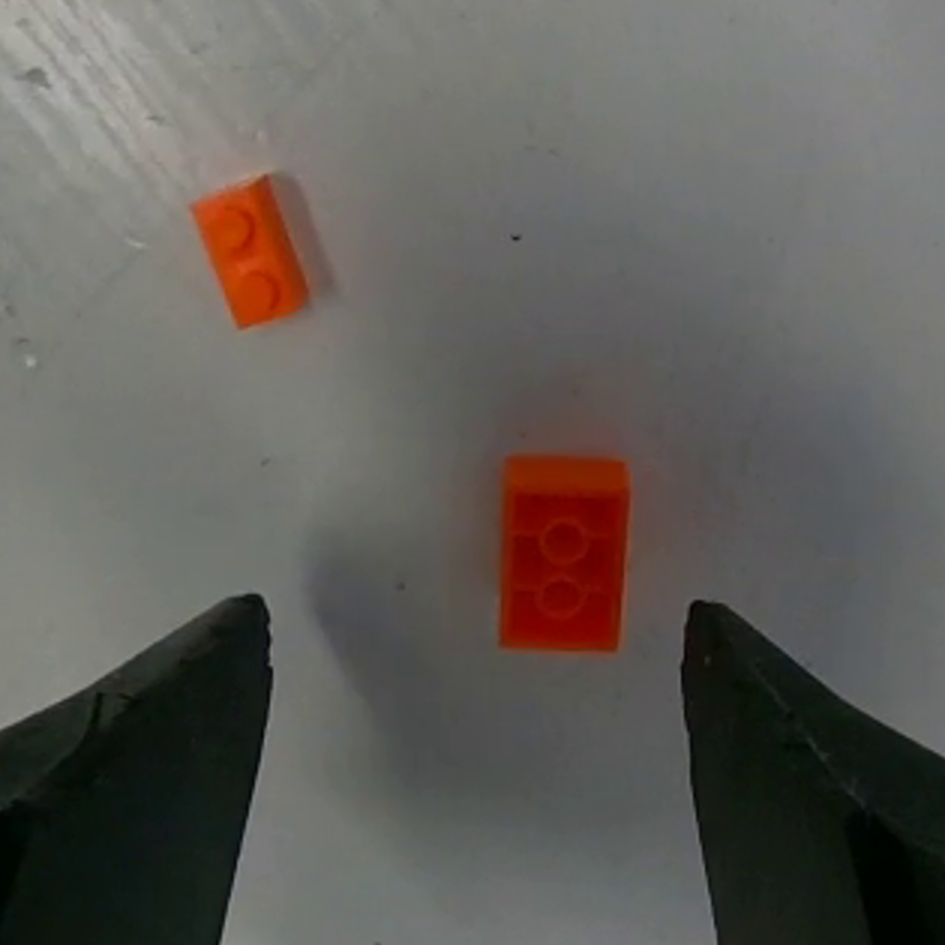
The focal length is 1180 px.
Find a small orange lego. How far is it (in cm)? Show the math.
Location: (238, 223)
Edges: (229, 190), (272, 318)
Apparent size = sqrt((272 - 229)^2 + (318 - 190)^2) = 135 px
Physical size: about 1.6 cm
Depth = focal length * physical size / apparent size = 1180 * 1.6 / 135 = 14.0 cm
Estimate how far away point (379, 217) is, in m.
0.15
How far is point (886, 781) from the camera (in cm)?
8.7
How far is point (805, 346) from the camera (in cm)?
15.2
